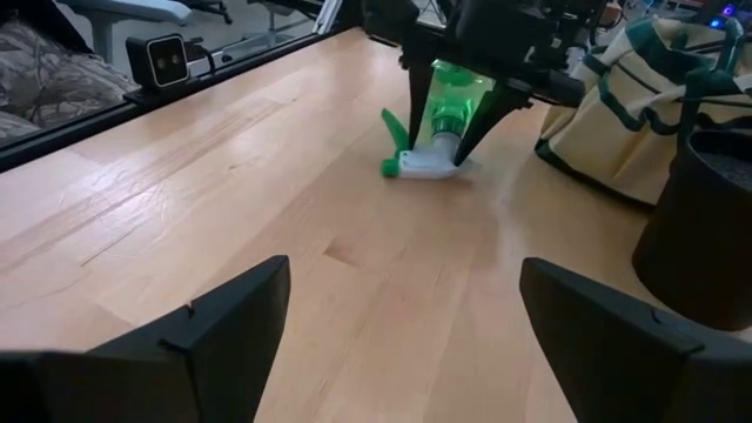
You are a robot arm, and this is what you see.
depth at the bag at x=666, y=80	29.2cm
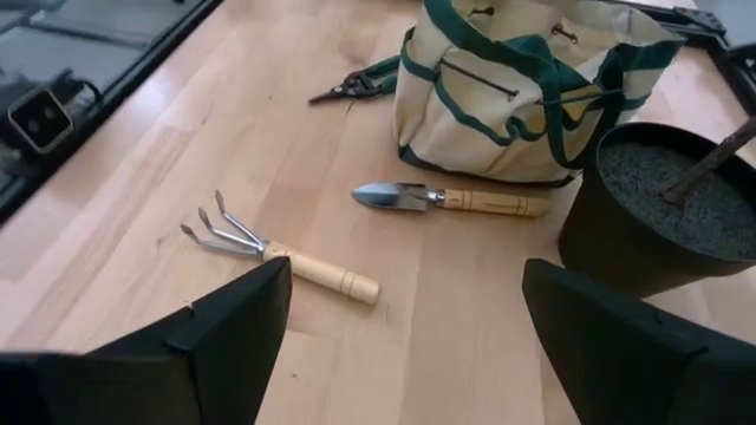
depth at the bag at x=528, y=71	26.0cm
